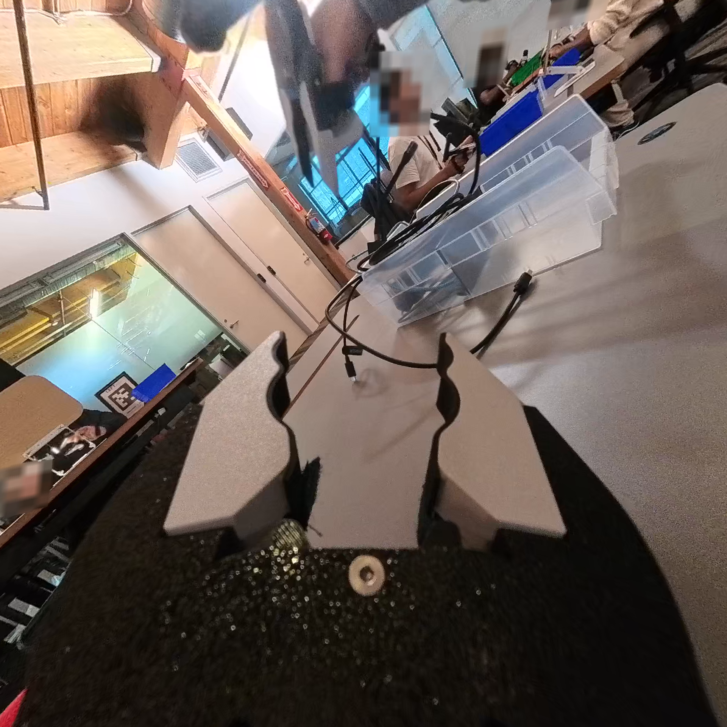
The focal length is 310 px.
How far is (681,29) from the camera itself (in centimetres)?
184.0

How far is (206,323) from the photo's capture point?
3.956m

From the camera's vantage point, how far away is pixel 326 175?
0.341 m

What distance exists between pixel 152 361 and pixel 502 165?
3.995m

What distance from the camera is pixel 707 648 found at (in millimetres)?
94

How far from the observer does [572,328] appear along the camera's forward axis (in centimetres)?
23.0

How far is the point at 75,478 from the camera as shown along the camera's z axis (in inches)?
48.35

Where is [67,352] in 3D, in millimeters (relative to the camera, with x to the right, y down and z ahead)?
(-2928, -111, 3018)

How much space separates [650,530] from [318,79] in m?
0.400

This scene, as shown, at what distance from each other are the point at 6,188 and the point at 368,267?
440.6cm

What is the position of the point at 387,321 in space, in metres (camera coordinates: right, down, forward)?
(0.042, -0.074, 0.538)

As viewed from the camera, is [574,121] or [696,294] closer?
[696,294]

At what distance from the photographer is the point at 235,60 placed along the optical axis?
3466 mm

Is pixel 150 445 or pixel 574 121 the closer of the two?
pixel 574 121

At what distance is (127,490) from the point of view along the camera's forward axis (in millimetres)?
66

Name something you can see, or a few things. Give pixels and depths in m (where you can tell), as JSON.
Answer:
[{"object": "thin black cable", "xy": [397, 360]}, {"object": "pale table", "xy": [590, 393], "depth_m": 0.183}, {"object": "clear plastic bin", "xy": [511, 236]}]

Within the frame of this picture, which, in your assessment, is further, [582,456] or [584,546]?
[582,456]

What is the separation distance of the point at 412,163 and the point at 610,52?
3.181 feet
